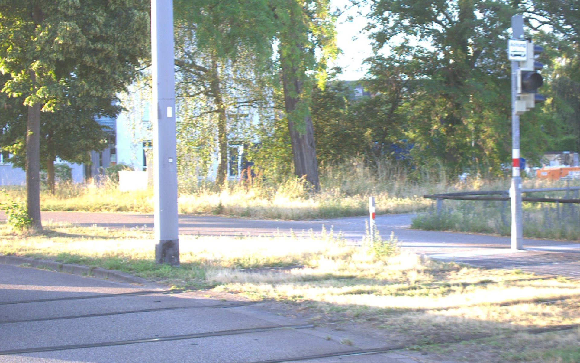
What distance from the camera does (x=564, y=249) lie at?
17.2 meters

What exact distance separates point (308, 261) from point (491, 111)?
62.2 feet

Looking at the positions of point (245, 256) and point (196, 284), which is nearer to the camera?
point (196, 284)

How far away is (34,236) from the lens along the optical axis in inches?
805

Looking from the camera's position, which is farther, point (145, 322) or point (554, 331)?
point (145, 322)

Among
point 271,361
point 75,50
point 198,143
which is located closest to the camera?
point 271,361

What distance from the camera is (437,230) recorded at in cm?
2116

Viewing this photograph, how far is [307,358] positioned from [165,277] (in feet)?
19.0

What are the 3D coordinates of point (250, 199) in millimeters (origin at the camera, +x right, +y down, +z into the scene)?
(-1007, 578, 27712)

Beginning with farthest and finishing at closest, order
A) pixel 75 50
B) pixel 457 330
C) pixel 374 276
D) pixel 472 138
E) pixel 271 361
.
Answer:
pixel 472 138 > pixel 75 50 > pixel 374 276 > pixel 457 330 > pixel 271 361

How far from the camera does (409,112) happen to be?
118 feet

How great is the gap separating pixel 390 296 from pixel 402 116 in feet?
84.3

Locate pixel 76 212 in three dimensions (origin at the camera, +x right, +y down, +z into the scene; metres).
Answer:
(-5.93, 0.97, 29.07)

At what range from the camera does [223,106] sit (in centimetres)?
3523

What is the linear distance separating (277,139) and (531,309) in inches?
1086

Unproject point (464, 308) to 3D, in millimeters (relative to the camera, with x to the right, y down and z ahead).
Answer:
(1838, 1349, 10770)

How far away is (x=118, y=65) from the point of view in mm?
19702

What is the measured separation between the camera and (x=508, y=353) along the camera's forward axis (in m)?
8.09

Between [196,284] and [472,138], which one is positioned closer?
[196,284]

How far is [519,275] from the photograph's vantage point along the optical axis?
46.0 feet

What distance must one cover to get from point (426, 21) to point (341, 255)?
19389 mm

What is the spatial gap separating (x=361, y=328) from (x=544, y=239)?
10.4 m

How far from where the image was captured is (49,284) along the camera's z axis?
43.8 ft
